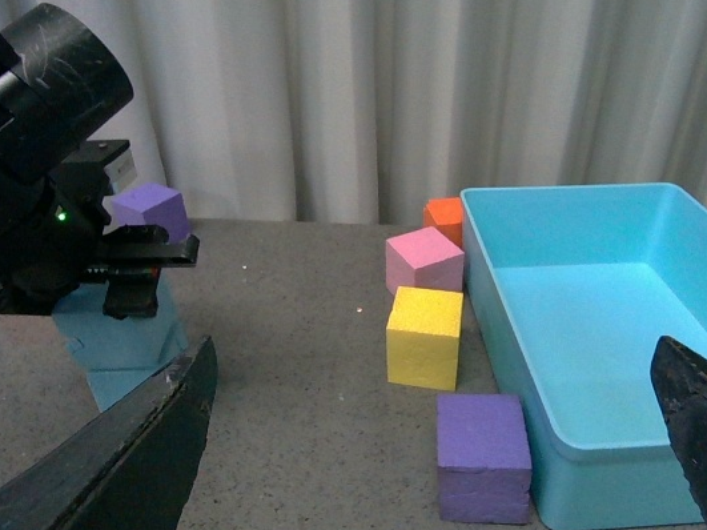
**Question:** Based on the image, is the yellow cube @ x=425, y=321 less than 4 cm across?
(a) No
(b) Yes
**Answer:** (a)

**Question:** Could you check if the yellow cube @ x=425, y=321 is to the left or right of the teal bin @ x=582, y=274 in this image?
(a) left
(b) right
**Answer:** (a)

